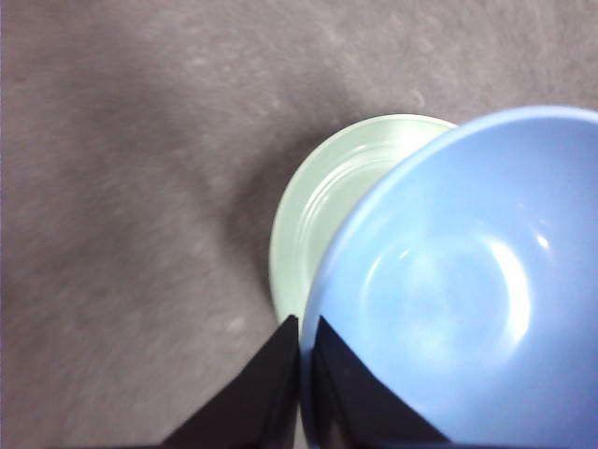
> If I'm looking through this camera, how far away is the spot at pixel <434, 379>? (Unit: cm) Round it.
approx. 16 cm
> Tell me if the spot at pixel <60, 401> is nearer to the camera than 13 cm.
no
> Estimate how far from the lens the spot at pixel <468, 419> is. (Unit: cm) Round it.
approx. 15 cm
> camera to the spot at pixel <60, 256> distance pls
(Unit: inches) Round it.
approx. 9 in
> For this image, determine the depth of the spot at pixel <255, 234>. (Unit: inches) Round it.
approx. 11 in
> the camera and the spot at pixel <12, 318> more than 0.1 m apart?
yes
